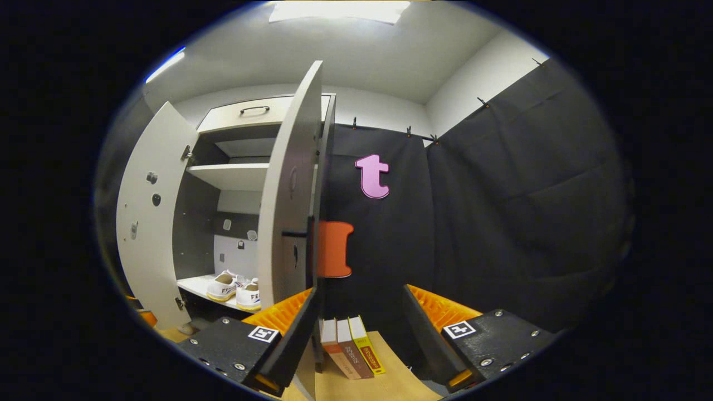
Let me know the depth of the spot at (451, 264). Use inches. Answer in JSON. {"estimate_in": 28.9}
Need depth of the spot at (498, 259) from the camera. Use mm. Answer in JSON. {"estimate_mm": 495}
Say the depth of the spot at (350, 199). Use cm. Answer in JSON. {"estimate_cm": 88.8}
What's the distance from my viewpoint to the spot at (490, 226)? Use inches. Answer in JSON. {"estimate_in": 22.6}
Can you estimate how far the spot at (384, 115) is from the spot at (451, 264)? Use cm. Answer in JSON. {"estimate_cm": 164.8}
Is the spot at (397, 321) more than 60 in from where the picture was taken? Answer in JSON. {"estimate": false}
